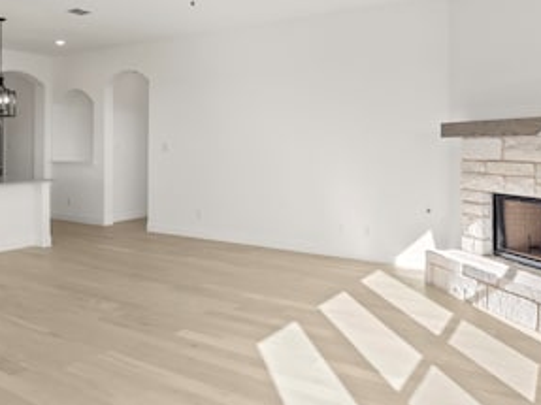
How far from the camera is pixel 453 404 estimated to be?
316 centimetres

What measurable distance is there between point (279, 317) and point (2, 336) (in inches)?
79.7

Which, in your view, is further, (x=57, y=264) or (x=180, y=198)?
(x=180, y=198)

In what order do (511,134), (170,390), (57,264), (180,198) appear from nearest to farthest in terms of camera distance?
(170,390), (511,134), (57,264), (180,198)

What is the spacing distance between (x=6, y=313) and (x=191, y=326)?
146 cm

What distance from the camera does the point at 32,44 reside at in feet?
25.1

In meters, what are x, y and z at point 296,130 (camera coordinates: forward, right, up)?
(6.81, 0.28, 0.89)

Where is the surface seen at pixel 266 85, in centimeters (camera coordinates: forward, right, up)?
(696, -7, 149)

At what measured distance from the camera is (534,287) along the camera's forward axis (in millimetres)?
4423

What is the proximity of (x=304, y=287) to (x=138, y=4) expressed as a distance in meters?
3.40

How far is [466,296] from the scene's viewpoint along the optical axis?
4998 mm

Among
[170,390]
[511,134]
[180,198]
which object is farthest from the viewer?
[180,198]

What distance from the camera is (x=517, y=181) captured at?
16.0 feet

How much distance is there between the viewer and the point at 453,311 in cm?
474

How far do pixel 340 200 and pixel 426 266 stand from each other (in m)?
1.38

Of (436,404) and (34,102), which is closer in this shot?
(436,404)

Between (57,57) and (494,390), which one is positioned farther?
(57,57)

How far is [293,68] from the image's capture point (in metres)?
6.77

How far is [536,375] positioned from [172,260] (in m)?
3.71

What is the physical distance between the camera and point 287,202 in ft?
22.9

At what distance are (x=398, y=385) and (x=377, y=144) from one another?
11.3 ft

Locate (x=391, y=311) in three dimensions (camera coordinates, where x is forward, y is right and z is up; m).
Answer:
(4.66, 0.89, -0.83)

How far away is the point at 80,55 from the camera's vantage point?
336 inches
